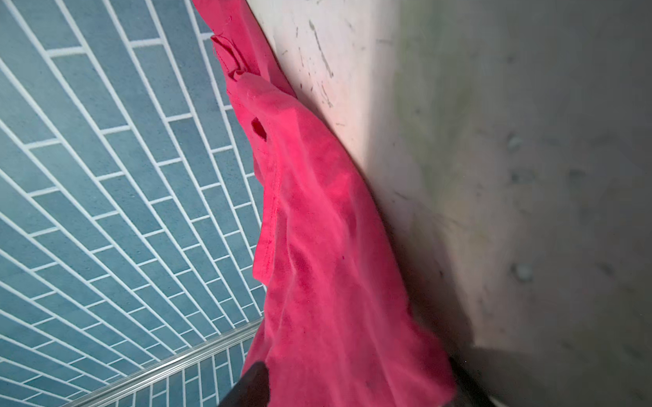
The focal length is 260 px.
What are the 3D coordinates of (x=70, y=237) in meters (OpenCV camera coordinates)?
(-0.421, 0.055, 0.478)

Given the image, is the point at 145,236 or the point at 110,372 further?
the point at 110,372

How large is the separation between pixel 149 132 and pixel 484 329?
1.632ft

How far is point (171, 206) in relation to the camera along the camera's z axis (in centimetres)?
51.5

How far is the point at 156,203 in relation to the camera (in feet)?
1.637

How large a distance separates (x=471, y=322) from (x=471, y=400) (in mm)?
19

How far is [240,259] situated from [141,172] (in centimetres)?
27.9

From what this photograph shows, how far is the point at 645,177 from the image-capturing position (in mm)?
30

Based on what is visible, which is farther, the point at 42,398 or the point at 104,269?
the point at 42,398

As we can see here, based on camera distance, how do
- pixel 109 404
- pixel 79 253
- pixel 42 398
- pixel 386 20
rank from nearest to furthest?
1. pixel 386 20
2. pixel 79 253
3. pixel 42 398
4. pixel 109 404

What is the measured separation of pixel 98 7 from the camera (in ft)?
1.129

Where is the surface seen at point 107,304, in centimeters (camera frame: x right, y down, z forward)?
(-45.2, 19.9, 58.3)

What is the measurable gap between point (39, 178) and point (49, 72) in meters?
0.144

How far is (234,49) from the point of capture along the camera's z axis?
246 millimetres

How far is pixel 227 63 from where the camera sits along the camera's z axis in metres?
0.263

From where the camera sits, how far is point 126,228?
0.506 m

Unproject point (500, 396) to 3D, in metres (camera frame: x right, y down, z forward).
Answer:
(0.048, 0.050, 0.065)

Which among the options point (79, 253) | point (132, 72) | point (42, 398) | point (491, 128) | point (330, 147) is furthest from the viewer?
point (42, 398)

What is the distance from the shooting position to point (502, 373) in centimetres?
6.3

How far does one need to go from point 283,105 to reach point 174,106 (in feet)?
1.177

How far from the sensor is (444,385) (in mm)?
72

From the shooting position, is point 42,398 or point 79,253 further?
point 42,398

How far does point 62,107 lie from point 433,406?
513mm
